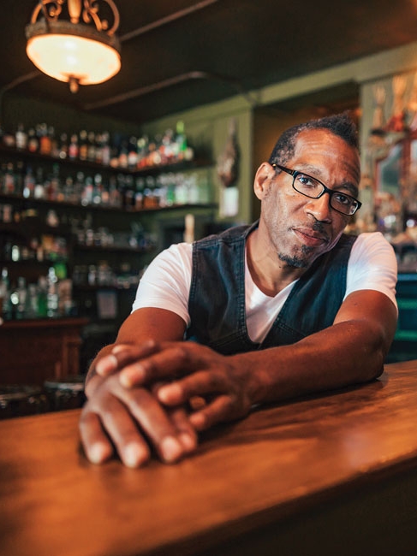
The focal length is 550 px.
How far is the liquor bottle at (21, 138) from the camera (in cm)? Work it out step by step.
Opposite edges: (21, 124), (21, 149)
Physical size ≈ 27.0 cm
Size in the image = 149 - 124 = 25 px
Distance from the camera = focal length * physical size / size in the image = 550 * 27.0 / 25 = 594.0 cm
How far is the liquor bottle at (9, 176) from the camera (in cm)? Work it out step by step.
Opposite edges: (9, 162), (9, 194)
Physical size ≈ 34.7 cm
Size in the image = 194 - 162 = 32 px
Distance from the camera = focal length * physical size / size in the image = 550 * 34.7 / 32 = 596.4 cm
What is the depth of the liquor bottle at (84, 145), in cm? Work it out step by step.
Opposite edges: (83, 129), (83, 160)
Physical size ≈ 37.1 cm
Size in the image = 160 - 129 = 31 px
Distance from the camera = focal length * physical size / size in the image = 550 * 37.1 / 31 = 658.2 cm
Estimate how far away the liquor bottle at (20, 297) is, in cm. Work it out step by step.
Opposite edges: (20, 276), (17, 318)
Physical size ≈ 30.8 cm
Size in the image = sqrt((20 - 17)^2 + (318 - 276)^2) = 42 px
Distance from the camera = focal length * physical size / size in the image = 550 * 30.8 / 42 = 403.3 cm
